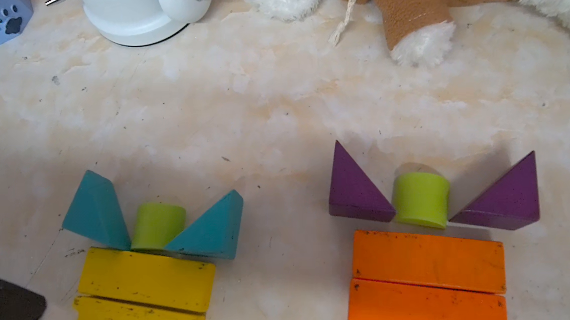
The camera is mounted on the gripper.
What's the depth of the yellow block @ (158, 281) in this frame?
Approximately 22.7 cm.

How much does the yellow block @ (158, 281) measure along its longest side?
I'd put the yellow block @ (158, 281) at 9.3 cm.

